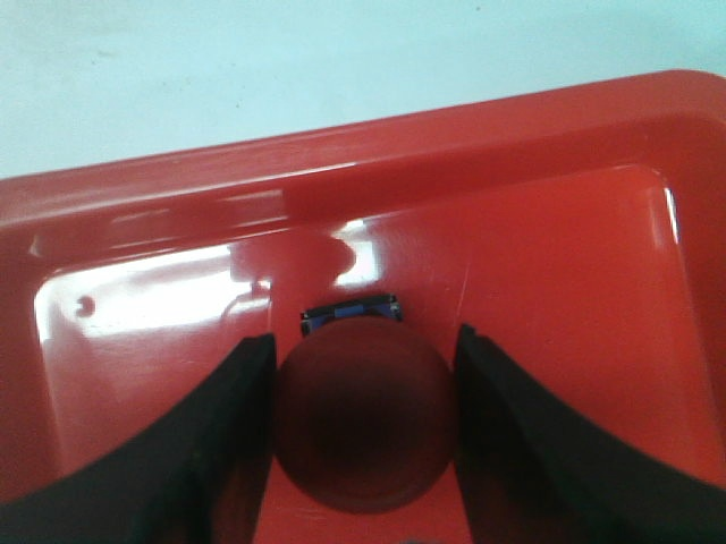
Along the camera's viewing axis, the spot at pixel (143, 493) is 0.064 m out.
From the lens, the spot at pixel (18, 178) is about 0.155 m away.
The camera sees the spot at pixel (247, 449) at a depth of 0.097 m.
Of the spot at pixel (709, 88) and the spot at pixel (193, 518), the one in front from the camera's view is the spot at pixel (193, 518).
distance from the spot at pixel (18, 178) to the spot at pixel (238, 241) is roughly 0.064 m
The camera sees the spot at pixel (520, 336) at a depth of 0.197 m.
